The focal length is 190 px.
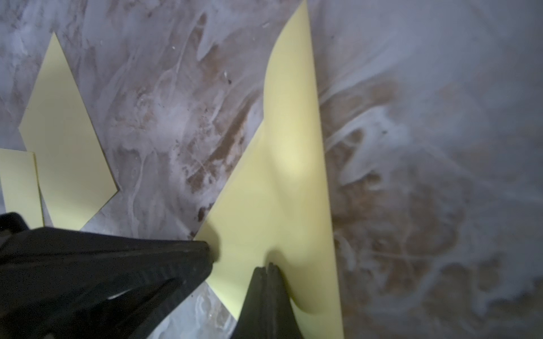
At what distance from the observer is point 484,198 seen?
61 millimetres

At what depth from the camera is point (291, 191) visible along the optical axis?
8.5 cm

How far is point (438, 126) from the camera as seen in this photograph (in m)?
0.063

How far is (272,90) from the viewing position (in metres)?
0.087

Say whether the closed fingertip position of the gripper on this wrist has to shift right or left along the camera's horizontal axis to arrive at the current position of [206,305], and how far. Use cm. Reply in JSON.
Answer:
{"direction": "left", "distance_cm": 4.0}

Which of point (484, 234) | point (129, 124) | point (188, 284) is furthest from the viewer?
point (129, 124)

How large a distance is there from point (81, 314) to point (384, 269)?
13.4cm

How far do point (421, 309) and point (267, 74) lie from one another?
0.108m

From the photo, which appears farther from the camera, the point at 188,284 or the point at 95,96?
the point at 95,96

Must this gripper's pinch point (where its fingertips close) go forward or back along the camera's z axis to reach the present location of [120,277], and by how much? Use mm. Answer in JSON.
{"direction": "back", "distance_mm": 17}

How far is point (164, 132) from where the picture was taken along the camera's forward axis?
120mm

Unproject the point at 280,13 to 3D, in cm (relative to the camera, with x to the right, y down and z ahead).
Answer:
(0.5, -6.2, 8.2)

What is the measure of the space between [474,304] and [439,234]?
2.4 cm

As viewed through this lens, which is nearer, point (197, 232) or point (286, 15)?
point (286, 15)

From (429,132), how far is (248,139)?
0.072 m

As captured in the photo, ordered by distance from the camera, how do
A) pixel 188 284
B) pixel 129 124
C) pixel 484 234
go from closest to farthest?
pixel 484 234, pixel 188 284, pixel 129 124

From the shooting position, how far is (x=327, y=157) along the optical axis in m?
0.080

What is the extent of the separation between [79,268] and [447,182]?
0.136 meters

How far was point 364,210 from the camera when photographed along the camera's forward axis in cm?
7.6

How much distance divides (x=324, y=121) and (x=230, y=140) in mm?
48

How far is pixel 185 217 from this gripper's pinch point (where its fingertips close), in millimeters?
62

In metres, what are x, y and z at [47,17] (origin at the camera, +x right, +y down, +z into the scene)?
(-0.194, -0.124, 0.167)

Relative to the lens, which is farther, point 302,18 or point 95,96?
point 95,96

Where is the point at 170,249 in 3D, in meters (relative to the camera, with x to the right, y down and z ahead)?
(-0.048, 0.037, 0.094)

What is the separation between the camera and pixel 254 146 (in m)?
0.094

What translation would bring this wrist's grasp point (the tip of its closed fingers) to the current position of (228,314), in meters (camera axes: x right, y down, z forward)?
(-0.024, 0.031, 0.018)

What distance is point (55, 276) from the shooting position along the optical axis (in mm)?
67
